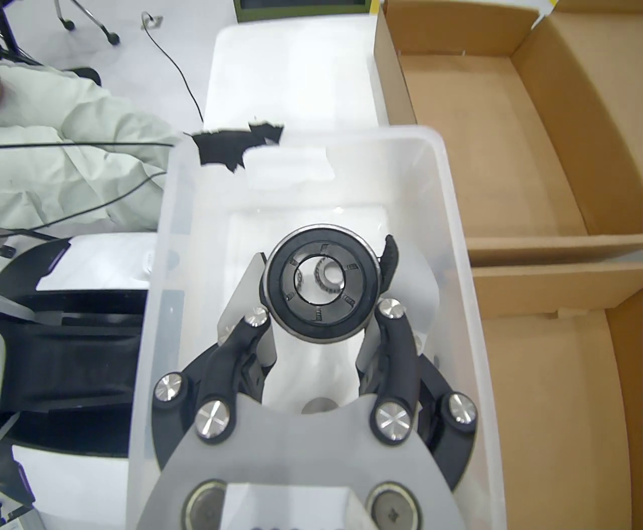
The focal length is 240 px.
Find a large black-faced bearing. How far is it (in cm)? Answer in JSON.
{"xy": [335, 320], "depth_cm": 10.6}
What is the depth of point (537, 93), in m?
0.277
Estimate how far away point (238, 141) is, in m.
0.173
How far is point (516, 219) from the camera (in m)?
0.240
